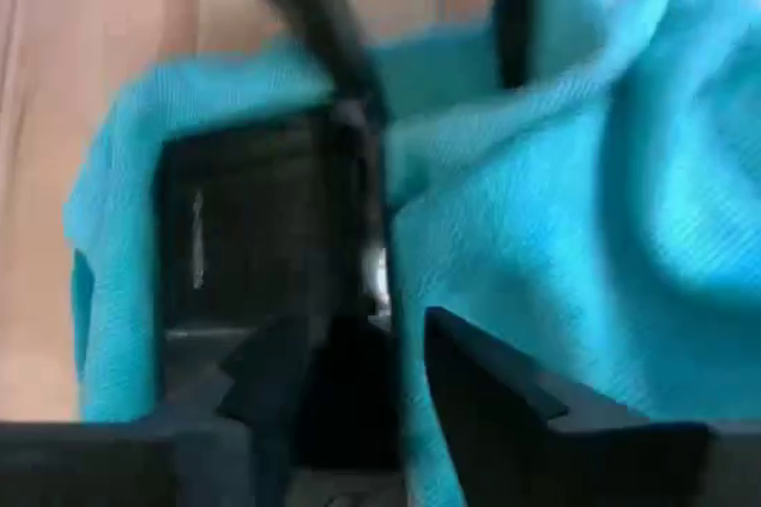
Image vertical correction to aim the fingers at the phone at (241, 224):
up
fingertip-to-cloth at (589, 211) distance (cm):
6.3
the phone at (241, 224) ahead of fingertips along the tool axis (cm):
2.8
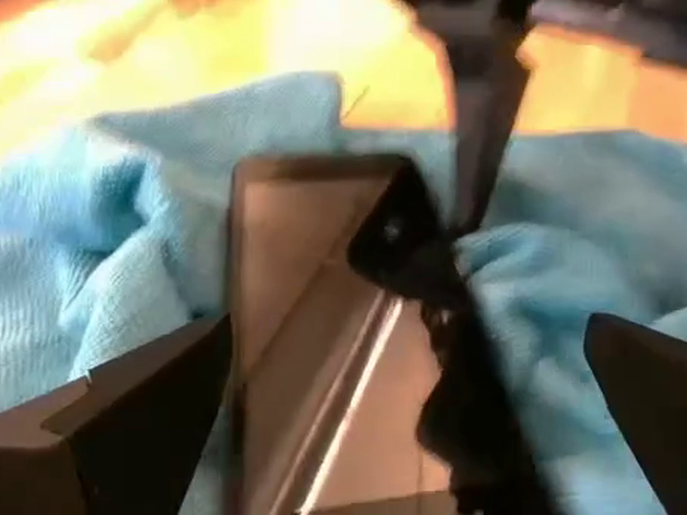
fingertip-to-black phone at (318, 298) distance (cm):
6.4
